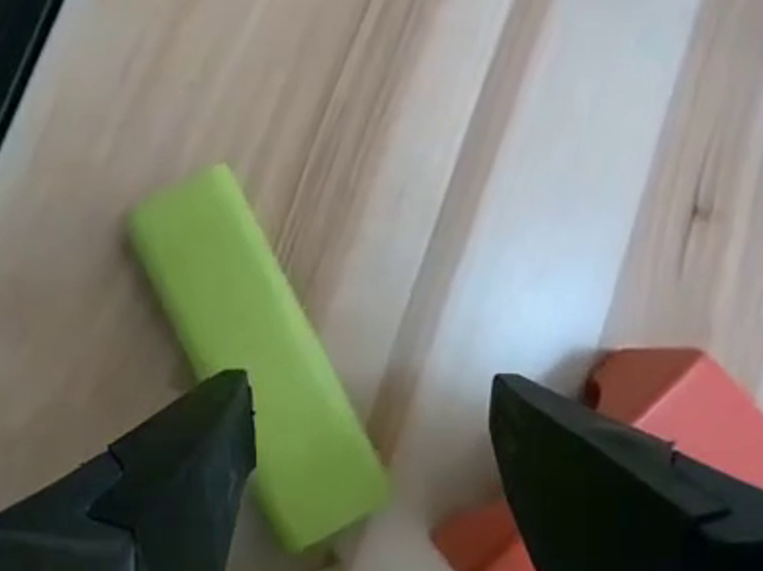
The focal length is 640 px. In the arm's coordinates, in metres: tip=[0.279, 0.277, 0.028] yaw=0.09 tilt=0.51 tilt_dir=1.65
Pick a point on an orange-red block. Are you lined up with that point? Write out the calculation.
Orange-red block: at (695, 413)
Spot straight below the gripper: (361, 393)
Gap right in the picture ≈ 0.056 m
Gap up in the picture ≈ -0.003 m
Picture right, in the arm's axes = (cos(yaw), sin(yaw)) = (cos(0.09), sin(0.09)) = (0.996, 0.090)
Picture up, in the arm's axes = (-sin(yaw), cos(yaw)) = (-0.090, 0.996)
Move = gap right · picture right + gap up · picture up = 0.056 · (0.996, 0.090) + (-0.003) · (-0.090, 0.996) = (0.056, 0.002) m
Target = tip + move = (0.279, 0.277) + (0.056, 0.002) = (0.335, 0.279) m
Distance to move = √(0.056² + 0.002²) = 0.056 m
Lined up (within 0.02 m)? 0.056 ≥ 0.02, so no
